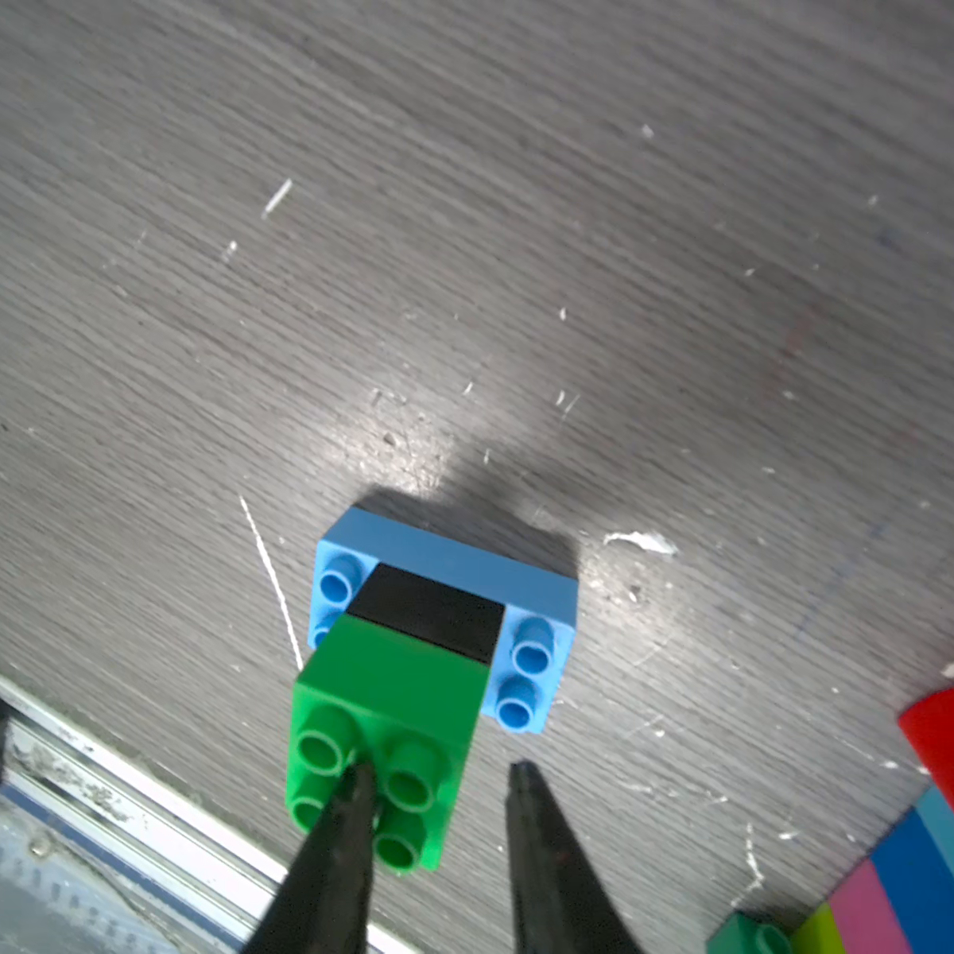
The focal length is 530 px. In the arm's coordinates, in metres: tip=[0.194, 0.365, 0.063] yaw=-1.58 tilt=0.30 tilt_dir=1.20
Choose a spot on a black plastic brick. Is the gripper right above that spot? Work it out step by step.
Black plastic brick: at (429, 616)
Spot straight below the gripper: (456, 786)
Error right in the image ~ -0.012 m
Error up in the image ~ 0.018 m
Image right, in the arm's axes = (cos(yaw), sin(yaw)) = (cos(-1.58), sin(-1.58)) = (-0.009, -1.000)
Image up, in the arm's axes = (-sin(yaw), cos(yaw)) = (1.000, -0.009)
Move = error right * image right + error up * image up = -0.012 * (-0.009, -1.000) + 0.018 * (1.000, -0.009) = (0.018, 0.012) m
Target = tip + move = (0.194, 0.365) + (0.018, 0.012) = (0.212, 0.377) m
Length of the move = sqrt(0.018**2 + 0.012**2) = 0.022 m
Lined up (within 0.02 m)? 0.022 >= 0.02, so no
